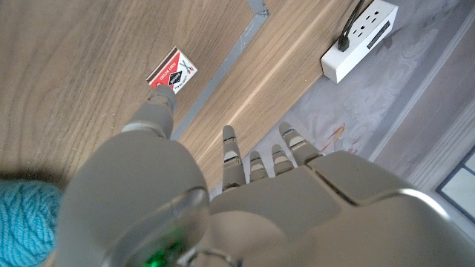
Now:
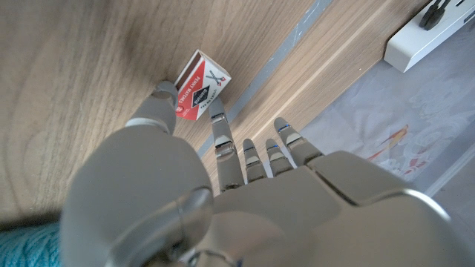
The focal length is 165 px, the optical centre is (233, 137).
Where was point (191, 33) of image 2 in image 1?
[165, 32]
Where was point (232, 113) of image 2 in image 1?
[201, 99]
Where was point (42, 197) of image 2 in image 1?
[40, 152]
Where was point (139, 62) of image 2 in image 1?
[130, 47]
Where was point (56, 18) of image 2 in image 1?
[84, 13]
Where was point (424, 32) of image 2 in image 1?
[341, 52]
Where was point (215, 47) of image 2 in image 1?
[182, 45]
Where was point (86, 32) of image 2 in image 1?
[99, 23]
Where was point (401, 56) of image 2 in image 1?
[331, 70]
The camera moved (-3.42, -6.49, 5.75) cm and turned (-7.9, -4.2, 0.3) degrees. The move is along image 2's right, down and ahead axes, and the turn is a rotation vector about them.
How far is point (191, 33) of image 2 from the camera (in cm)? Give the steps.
Same point in image 1: (165, 32)
Lens distortion: small, but non-square pixels can throw off triangulation
Depth by eye ≈ 11.6 cm
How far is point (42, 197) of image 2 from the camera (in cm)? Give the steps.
Same point in image 1: (40, 152)
Lens distortion: small, but non-square pixels can throw off triangulation
Depth by eye ≈ 16.0 cm
